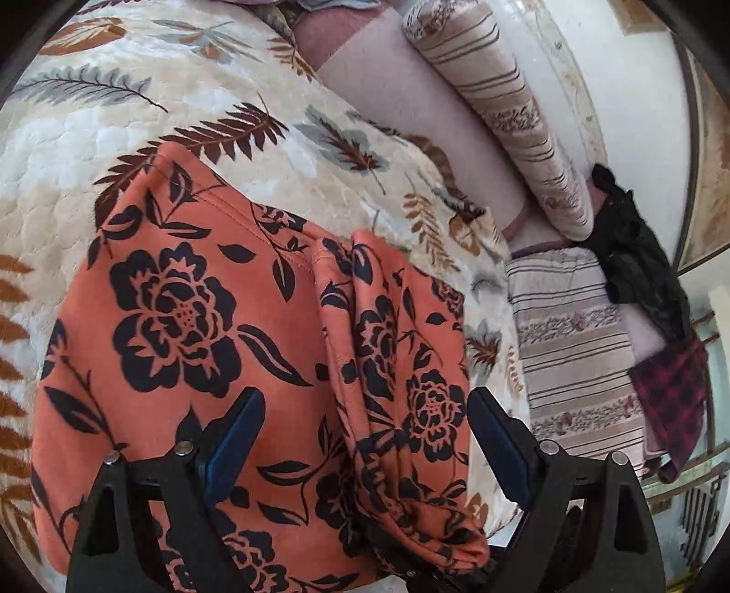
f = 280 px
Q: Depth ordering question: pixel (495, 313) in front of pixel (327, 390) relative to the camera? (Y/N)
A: N
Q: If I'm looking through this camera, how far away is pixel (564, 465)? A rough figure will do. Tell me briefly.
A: Pixel (564, 465) sits about 6 centimetres away.
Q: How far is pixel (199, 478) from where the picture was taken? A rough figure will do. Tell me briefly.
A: That's 6 centimetres.
